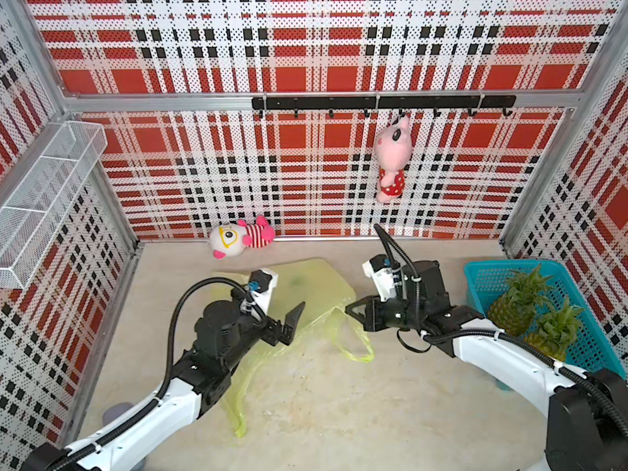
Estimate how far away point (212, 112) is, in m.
0.960
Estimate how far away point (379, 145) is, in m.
0.940
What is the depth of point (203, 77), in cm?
88.8
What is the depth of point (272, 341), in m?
0.733
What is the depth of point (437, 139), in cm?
102.1
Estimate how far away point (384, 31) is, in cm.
81.9
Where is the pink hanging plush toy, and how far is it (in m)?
(392, 145), 0.918 m
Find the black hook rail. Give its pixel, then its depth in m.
(330, 104), 0.901 m
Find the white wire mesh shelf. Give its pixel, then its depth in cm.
(7, 251), 70.2 cm
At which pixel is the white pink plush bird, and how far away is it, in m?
(226, 240), 1.141 m
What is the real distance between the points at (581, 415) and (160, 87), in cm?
98.3
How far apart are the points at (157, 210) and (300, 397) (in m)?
0.700
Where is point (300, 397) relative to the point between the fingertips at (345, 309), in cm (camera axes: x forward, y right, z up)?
5.8, -9.9, -20.6
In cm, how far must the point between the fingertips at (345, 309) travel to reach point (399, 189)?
36.6
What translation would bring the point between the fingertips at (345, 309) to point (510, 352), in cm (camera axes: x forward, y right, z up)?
-31.1, 19.3, -3.5
